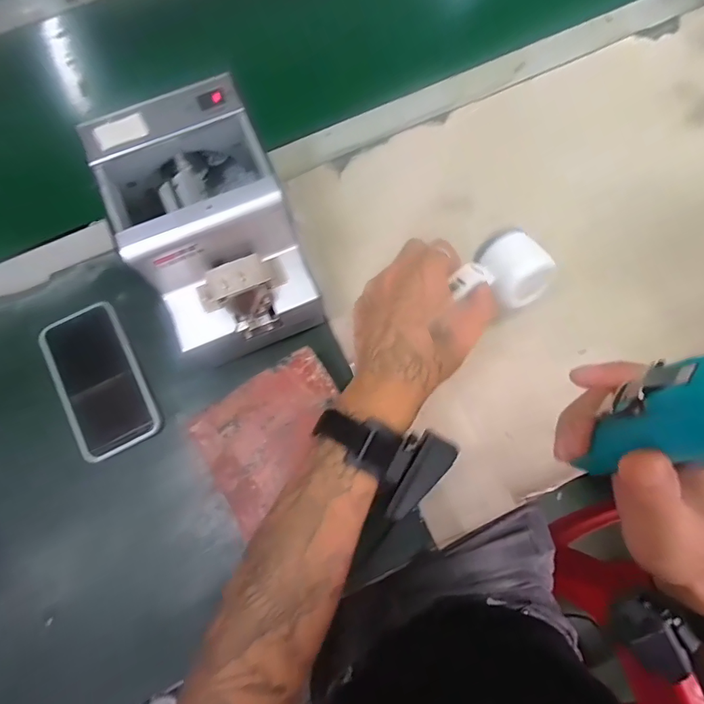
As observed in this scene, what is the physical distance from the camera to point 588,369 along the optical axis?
0.238m

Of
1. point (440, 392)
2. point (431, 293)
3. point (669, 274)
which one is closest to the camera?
point (431, 293)

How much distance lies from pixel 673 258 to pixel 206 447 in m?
0.508

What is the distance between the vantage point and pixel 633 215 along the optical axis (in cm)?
48.2

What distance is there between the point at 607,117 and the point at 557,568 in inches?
21.26

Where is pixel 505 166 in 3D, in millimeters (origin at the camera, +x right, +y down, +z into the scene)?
(170, -206, 491)

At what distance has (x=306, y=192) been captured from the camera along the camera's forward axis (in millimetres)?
472

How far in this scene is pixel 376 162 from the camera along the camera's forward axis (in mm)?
483

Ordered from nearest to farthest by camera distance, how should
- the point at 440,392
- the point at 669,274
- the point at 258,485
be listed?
the point at 258,485 < the point at 440,392 < the point at 669,274

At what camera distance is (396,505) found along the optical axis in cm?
32.5

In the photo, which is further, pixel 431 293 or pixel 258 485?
pixel 258 485

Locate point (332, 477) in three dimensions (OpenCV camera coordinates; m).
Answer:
(-0.013, 0.084, 0.296)

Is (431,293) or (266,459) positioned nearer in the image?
(431,293)

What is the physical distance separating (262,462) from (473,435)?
196mm

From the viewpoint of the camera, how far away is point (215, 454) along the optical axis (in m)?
0.377

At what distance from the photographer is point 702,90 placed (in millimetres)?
497

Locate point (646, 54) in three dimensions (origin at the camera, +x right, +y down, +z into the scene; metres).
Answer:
(0.338, -0.341, 0.508)

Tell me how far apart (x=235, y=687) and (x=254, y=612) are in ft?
0.123

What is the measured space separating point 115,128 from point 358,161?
9.53 inches

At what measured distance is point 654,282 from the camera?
0.470 meters

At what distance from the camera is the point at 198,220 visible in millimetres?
318

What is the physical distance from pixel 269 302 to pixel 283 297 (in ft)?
0.044

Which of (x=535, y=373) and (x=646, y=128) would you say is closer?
(x=535, y=373)
